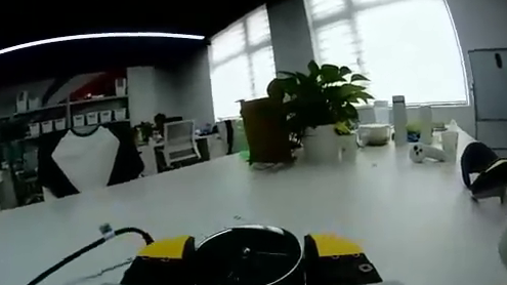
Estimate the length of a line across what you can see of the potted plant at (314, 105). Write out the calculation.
Actual size ≈ 35.7 cm
Edge pixels: (272, 81), (353, 128)
Size in the image = √((353 − 272)² + (128 − 81)²) = 94 px
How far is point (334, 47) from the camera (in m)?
2.245
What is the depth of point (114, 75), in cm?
406.6
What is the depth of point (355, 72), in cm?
211.2
